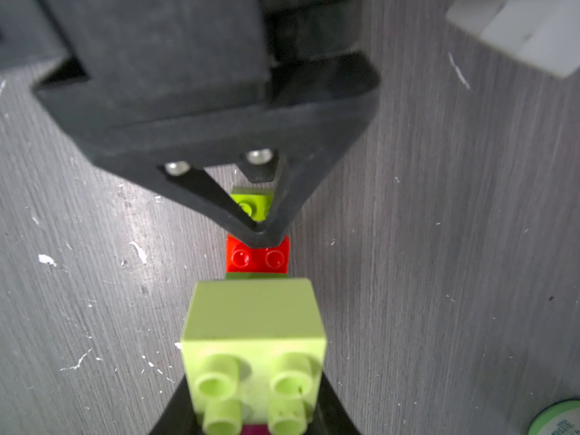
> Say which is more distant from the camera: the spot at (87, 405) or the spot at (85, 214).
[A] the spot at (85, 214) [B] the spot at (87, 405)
B
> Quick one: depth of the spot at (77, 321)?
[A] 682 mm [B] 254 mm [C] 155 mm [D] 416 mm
C
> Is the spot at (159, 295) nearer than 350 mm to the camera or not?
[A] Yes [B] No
A
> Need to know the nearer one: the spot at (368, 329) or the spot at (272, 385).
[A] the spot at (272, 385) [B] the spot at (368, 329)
A
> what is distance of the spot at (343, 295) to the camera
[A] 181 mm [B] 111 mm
A
